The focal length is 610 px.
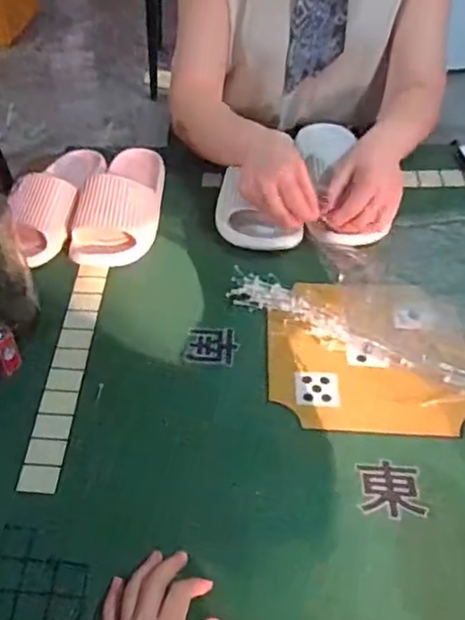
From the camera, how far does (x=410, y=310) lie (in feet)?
2.468

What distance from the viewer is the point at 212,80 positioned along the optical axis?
1053 millimetres

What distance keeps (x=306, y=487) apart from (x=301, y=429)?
67mm

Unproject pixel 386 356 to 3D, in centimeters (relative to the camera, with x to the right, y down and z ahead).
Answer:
(16.8, 5.4, 71.0)

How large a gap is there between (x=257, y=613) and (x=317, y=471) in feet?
0.489

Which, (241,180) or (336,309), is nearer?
(336,309)

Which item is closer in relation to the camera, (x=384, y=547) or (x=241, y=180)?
(x=384, y=547)

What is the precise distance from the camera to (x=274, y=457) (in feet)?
1.995

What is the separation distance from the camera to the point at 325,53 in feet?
3.348

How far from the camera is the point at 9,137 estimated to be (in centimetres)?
244.2

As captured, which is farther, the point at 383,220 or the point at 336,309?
the point at 383,220

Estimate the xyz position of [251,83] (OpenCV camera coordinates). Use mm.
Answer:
(25, -369, 1047)

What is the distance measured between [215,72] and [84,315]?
0.518m

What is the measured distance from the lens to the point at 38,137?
7.882ft

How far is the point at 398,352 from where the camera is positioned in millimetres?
714

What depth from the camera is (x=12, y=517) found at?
1.794ft

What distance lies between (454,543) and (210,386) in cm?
27.6

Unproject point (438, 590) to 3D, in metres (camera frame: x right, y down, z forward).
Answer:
(0.174, 0.242, 0.534)

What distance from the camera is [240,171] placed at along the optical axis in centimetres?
84.3

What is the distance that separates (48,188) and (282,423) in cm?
47.1

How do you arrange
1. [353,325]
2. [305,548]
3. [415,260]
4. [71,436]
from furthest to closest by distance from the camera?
[415,260]
[353,325]
[71,436]
[305,548]

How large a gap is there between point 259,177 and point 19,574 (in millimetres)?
547

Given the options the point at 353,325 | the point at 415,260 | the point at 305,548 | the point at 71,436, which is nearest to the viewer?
the point at 305,548
